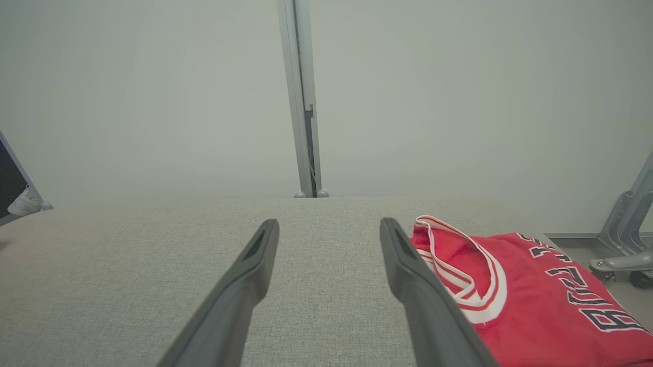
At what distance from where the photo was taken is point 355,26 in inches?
23.08

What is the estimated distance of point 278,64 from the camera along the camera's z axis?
63.2 cm

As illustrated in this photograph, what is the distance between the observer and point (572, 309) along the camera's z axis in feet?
0.727

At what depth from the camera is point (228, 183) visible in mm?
800

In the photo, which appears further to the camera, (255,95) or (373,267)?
(255,95)

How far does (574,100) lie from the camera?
2.032 feet

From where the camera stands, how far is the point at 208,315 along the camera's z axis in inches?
2.48

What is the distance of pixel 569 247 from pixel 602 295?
79.4 cm

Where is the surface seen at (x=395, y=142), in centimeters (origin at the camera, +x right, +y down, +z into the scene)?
(19.7, -17.4, 71.2)

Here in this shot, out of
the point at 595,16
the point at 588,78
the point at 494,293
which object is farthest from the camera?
the point at 588,78

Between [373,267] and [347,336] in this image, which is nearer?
[347,336]

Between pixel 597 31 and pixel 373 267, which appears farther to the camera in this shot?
pixel 597 31

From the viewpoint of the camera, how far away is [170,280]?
0.302 meters

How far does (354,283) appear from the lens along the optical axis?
287 millimetres

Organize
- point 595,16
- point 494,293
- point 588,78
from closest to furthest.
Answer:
point 494,293
point 595,16
point 588,78

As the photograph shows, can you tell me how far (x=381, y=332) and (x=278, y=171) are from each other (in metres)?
0.611

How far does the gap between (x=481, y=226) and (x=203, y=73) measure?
723 mm

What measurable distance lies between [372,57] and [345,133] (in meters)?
0.197

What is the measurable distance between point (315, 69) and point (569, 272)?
63.3cm

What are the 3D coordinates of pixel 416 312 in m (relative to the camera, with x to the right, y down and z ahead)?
(0.026, 0.031, 0.072)

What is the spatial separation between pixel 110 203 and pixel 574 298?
1182 mm

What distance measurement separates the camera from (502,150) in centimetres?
69.9

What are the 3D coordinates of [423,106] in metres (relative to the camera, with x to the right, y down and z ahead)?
(0.257, -0.257, 0.660)
